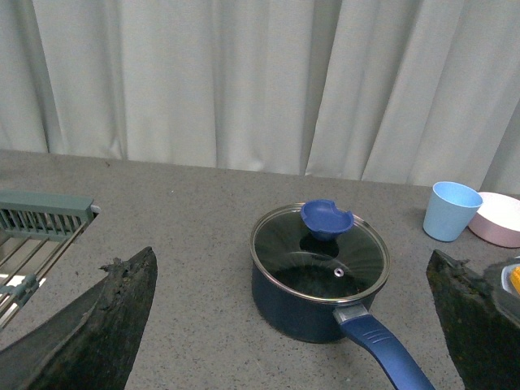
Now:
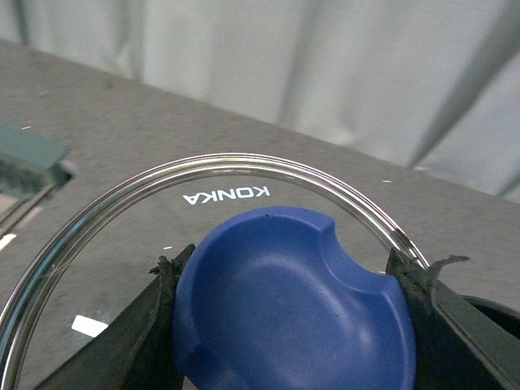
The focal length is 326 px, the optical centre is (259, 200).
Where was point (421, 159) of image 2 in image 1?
[306, 168]
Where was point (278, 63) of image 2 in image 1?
[207, 131]
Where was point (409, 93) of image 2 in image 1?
[282, 132]
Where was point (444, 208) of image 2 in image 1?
[322, 191]
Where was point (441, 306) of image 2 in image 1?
on the gripper
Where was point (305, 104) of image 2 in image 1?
[229, 151]
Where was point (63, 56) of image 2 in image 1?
[75, 154]
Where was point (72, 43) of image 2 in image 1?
[81, 145]
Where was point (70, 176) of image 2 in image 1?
[96, 214]
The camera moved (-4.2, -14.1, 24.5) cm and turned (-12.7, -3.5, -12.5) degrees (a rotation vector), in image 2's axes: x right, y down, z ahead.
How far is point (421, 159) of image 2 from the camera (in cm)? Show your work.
Match in image 1: (306, 168)
Lens distortion: small
Corrected for the turn = (306, 168) rotated by (12.7, 3.5, 12.5) degrees = (343, 106)
Shift in x = 343 − 421 = -78 px
Pixels from centre = 343 − 259 = 84 px
Depth = (focal length × move right − pixels from centre × move ahead) ÷ shift = (326 × (-4.2) − 84 × 24.5) ÷ (-78) = (-1369.2 − 2058) ÷ (-78) = -3427.2 ÷ (-78) = 43.9 cm
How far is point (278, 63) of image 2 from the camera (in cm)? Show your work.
Match in image 1: (207, 131)
Lens distortion: small
Corrected for the turn = (207, 131) rotated by (12.7, 3.5, 12.5) degrees = (249, 43)
Shift in x = 249 − 278 = -29 px
Pixels from centre = 249 − 259 = -10 px
Depth = (focal length × move right − pixels from centre × move ahead) ÷ shift = (326 × (-4.2) − (-10) × 24.5) ÷ (-29) = (-1369.2 − (-245)) ÷ (-29) = -1124.2 ÷ (-29) = 38.8 cm
